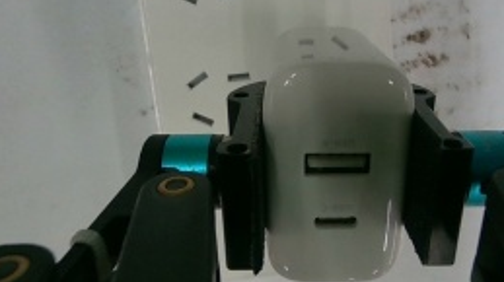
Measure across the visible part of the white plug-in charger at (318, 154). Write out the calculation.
True size ≈ 3.0 cm
Edges: (267, 154), (405, 154)
Size in the image = 405 - 267 = 138 px
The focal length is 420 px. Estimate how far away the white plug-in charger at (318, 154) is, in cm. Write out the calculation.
Distance from the camera = focal length · true size / size in the image = 420 · 3.0 / 138 = 9.1 cm
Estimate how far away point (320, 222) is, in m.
0.096
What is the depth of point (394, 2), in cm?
17.6
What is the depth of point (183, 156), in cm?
8.9
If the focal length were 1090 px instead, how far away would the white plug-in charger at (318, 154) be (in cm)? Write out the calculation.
Distance from the camera = focal length · true size / size in the image = 1090 · 3.0 / 138 = 23.7 cm
